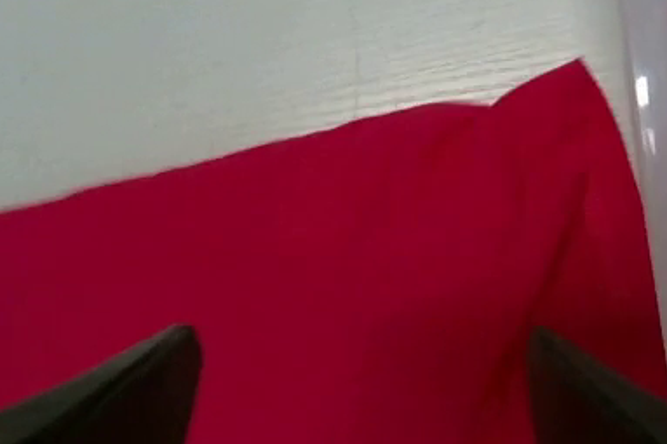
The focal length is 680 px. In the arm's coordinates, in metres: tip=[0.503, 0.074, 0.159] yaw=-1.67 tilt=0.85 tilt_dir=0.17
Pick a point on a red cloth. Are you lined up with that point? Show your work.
Red cloth: at (364, 272)
Spot straight below the gripper: (474, 283)
Offset right in the picture ~ -0.047 m
Offset up in the picture ~ 0.003 m
Picture right, in the arm's axes = (cos(yaw), sin(yaw)) = (cos(-1.67), sin(-1.67)) = (-0.099, -0.995)
Picture up, in the arm's axes = (-sin(yaw), cos(yaw)) = (0.995, -0.099)
Move = offset right * picture right + offset up * picture up = -0.047 * (-0.099, -0.995) + 0.003 * (0.995, -0.099) = (0.008, 0.046) m
New position = tip + move = (0.503, 0.074) + (0.008, 0.046) = (0.511, 0.120) m
Length of the move = sqrt(0.008**2 + 0.046**2) = 0.047 m
Lined up (within 0.02 m)? 0.047 >= 0.02, so no
